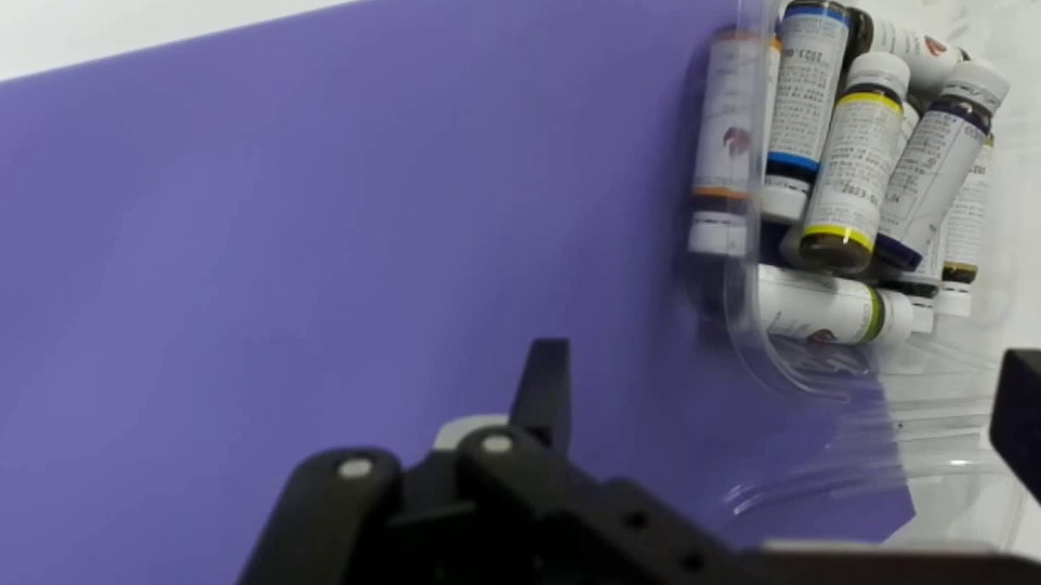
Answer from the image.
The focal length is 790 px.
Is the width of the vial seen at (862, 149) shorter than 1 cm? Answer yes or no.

No.

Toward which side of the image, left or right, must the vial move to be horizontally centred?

left

